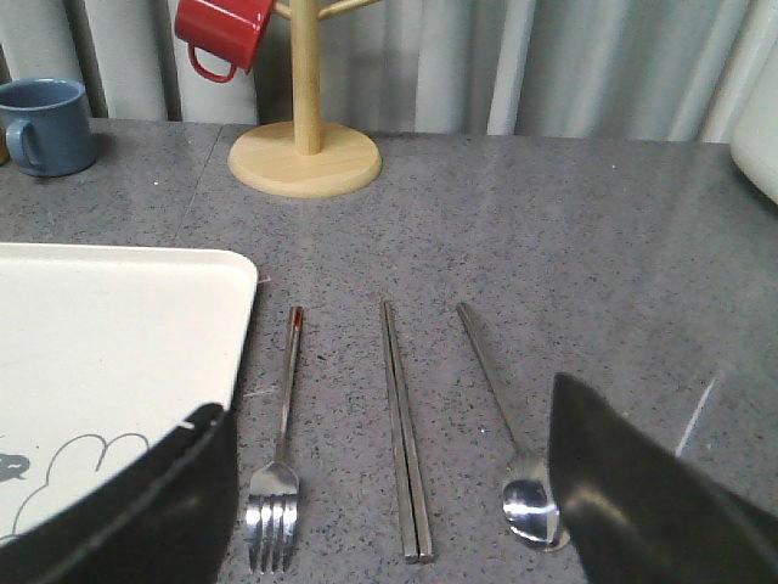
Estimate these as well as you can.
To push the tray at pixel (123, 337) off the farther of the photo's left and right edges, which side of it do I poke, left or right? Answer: left
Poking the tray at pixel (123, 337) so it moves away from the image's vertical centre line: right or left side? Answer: right
